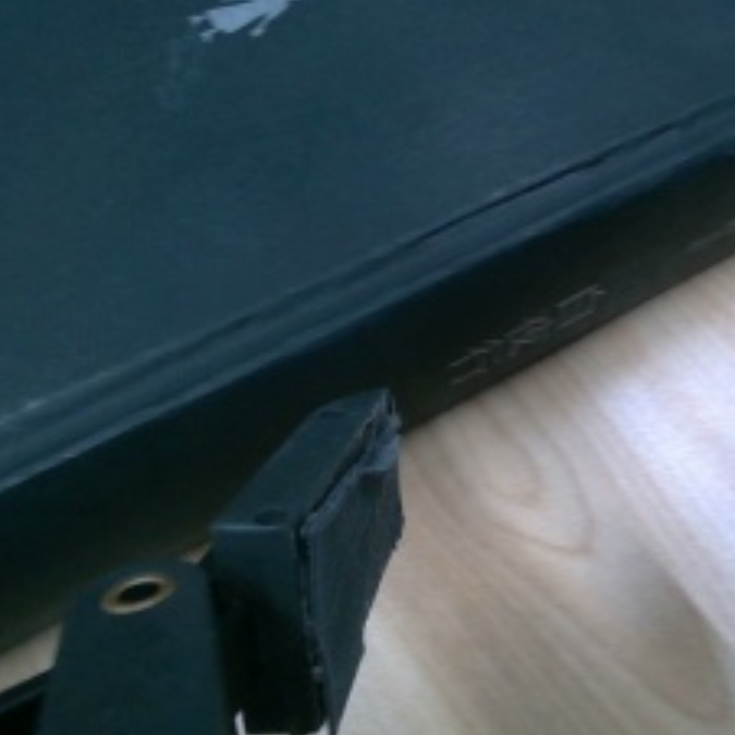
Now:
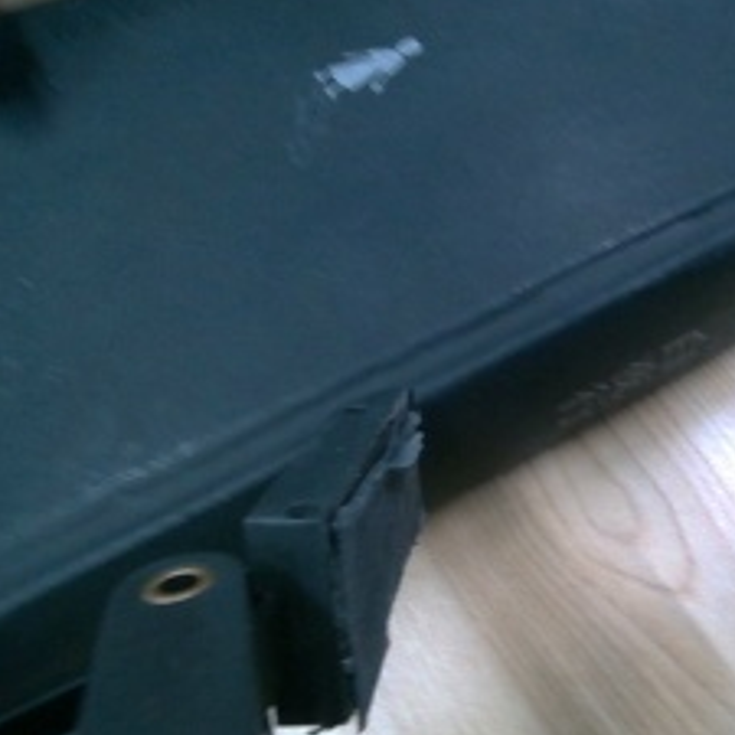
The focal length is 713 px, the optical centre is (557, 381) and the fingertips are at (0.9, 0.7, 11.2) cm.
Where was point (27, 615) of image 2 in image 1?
out of view
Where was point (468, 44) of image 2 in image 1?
out of view
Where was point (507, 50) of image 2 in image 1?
out of view
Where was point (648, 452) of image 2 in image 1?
[550, 414]
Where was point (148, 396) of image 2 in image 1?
out of view
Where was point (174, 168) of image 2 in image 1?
[28, 110]
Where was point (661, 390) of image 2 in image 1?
[563, 351]
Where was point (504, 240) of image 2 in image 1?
[390, 189]
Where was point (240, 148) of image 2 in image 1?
[103, 91]
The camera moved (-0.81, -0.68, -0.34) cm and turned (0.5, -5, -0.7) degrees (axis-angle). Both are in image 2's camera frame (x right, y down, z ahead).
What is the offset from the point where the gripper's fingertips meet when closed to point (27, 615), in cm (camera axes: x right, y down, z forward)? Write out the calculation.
Match in image 1: out of view, so can't triangulate
Estimated depth ~ 9.8 cm
Right of the camera = (x - centre x) * depth / focal length = (27 - 557) * 9.8 / 713 = -7.3 cm
Down from the camera = (y - centre y) * depth / focal length = (615 - 381) * 9.8 / 713 = 3.2 cm
Offset = (right, down, depth) - fingertips = (-7.3, 3.2, 9.8) - (0.9, 0.7, 11.2) = (-8.2, 2.5, -1.4) cm
Would the fingertips close on that exact spot? no
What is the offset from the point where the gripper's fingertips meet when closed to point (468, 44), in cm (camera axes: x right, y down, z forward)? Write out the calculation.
Match in image 1: out of view, so can't triangulate
Estimated depth ~ 15.5 cm
Right of the camera = (x - centre x) * depth / focal length = (468 - 557) * 15.5 / 713 = -1.9 cm
Down from the camera = (y - centre y) * depth / focal length = (44 - 381) * 15.5 / 713 = -7.3 cm
Offset = (right, down, depth) - fingertips = (-1.9, -7.3, 15.5) - (0.9, 0.7, 11.2) = (-2.8, -8.0, 4.3) cm
Would the fingertips close on that exact spot? no
